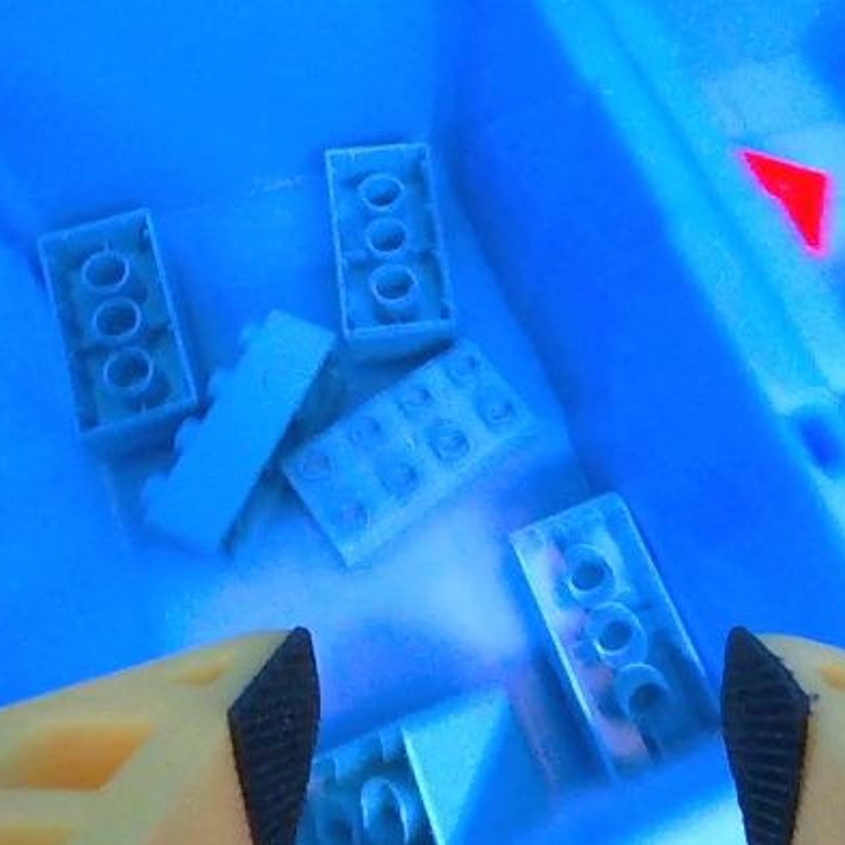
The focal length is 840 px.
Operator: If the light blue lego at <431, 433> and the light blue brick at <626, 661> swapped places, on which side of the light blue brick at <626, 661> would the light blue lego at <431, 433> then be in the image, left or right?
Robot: right
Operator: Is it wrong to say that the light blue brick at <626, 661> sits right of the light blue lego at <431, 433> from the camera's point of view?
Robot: no
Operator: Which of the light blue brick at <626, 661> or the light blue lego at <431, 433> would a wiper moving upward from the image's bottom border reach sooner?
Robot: the light blue brick
